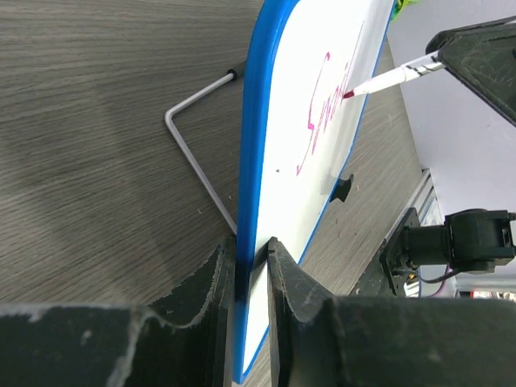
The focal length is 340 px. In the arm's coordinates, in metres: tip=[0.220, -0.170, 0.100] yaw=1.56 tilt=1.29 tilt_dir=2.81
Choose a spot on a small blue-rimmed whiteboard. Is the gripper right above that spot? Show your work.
Small blue-rimmed whiteboard: at (316, 43)
Spot straight below the gripper: (143, 261)
Error right in the image ≈ -0.025 m (measured parallel to the ground, though from here the point appears right of the landing spot)
Error up in the image ≈ 0.061 m
Image right, in the arm's axes = (cos(yaw), sin(yaw)) = (cos(1.56), sin(1.56)) = (0.011, 1.000)
Image up, in the arm's axes = (-sin(yaw), cos(yaw)) = (-1.000, 0.011)
Move = error right * image right + error up * image up = -0.025 * (0.011, 1.000) + 0.061 * (-1.000, 0.011) = (-0.061, -0.024) m
New position = tip + move = (0.220, -0.170) + (-0.061, -0.024) = (0.159, -0.194) m
Distance to move = sqrt((-0.061)^2 + (-0.024)^2) = 0.066 m
Lined up (within 0.02 m)? 0.066 >= 0.02, so no
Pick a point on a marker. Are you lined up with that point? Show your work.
Marker: at (426, 64)
Spot straight below the gripper: (143, 261)
Error right in the image ≈ 0.074 m
Error up in the image ≈ 0.103 m
Image right, in the arm's axes = (cos(yaw), sin(yaw)) = (cos(1.56), sin(1.56)) = (0.011, 1.000)
Image up, in the arm's axes = (-sin(yaw), cos(yaw)) = (-1.000, 0.011)
Move = error right * image right + error up * image up = 0.074 * (0.011, 1.000) + 0.103 * (-1.000, 0.011) = (-0.102, 0.075) m
New position = tip + move = (0.220, -0.170) + (-0.102, 0.075) = (0.118, -0.095) m
Distance to move = sqrt((-0.102)^2 + 0.075^2) = 0.127 m
Lined up (within 0.02 m)? 0.127 >= 0.02, so no
